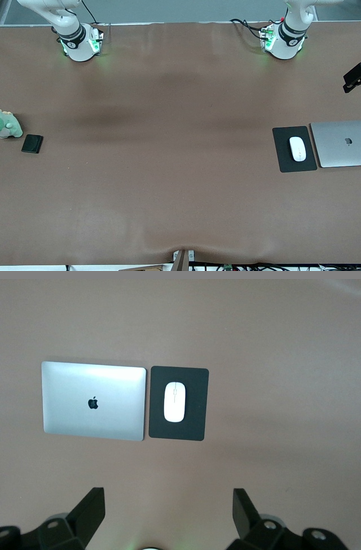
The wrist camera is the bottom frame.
How long is the mouse near (174, 401) at its longest point?
4.5 inches
Let's figure out how wide the mouse near (174, 401) is.
2.3 inches
Please report the distance between the lens and the mouse near (174, 401).
24.5 inches
